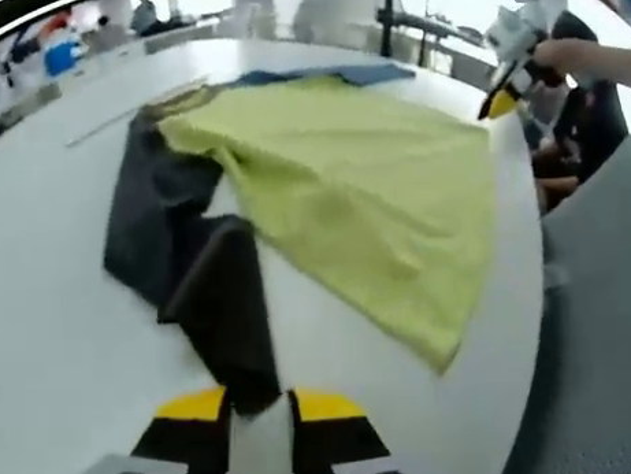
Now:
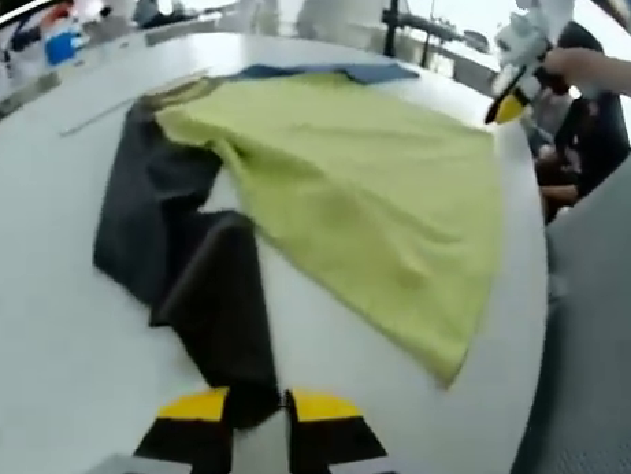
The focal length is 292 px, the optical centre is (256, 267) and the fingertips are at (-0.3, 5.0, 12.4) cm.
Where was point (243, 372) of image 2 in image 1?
[245, 364]
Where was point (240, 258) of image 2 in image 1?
[241, 261]
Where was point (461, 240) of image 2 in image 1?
[455, 234]
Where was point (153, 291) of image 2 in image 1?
[160, 292]
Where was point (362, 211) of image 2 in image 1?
[356, 210]
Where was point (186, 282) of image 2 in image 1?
[190, 284]
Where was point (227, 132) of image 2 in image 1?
[228, 139]
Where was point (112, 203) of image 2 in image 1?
[119, 211]
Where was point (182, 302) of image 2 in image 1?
[187, 301]
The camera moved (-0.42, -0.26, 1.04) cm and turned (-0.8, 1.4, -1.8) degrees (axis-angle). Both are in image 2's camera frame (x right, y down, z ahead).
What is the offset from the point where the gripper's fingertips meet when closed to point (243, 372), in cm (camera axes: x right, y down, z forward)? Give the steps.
Match in image 1: (245, 364)
Lens distortion: small
Without the rotation = (245, 364) rotated by (0.8, -1.4, 1.8) degrees = (235, 359)
Parallax in y = 359 − 372 = -13 px
Pixels from centre = 359 − 267 = 92 px
Depth = (focal length × move down − pixels from centre × move ahead) / parallax = (292 × (-0.26) − 92 × 1.04) / (-13) = (-75.92 − 95.68) / (-13) = -171.6 / (-13) = 13.2 cm
Right of the camera ≈ -0.6 cm
Down from the camera ≈ 4.9 cm
From the fingertips = (right, down, depth) − fingertips = (-0.6, 4.9, 13.2) − (-0.3, 5.0, 12.4) = (-0.3, -0.1, 0.8) cm
Between the fingers? maybe
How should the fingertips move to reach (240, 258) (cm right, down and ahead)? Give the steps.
Match in image 1: (241, 261)
Lens distortion: small
Without the rotation = (241, 261) rotated by (0.8, -1.4, 1.8) degrees = (234, 256)
Parallax in x = 234 − 240 = -6 px, too small to triangulate
Depth by eye ≈ 15.1 cm
Right of the camera = (x − centre x) × depth / focal length = (240 − 256) × 15.1 / 292 = -0.8 cm
Down from the camera = (y − centre y) × depth / focal length = (258 − 267) × 15.1 / 292 = -0.5 cm
From the fingertips = (right, down, depth) − fingertips = (-0.8, -0.5, 15.1) − (-0.3, 5.0, 12.4) = (-0.5, -5.5, 2.7) cm
Between the fingers? no
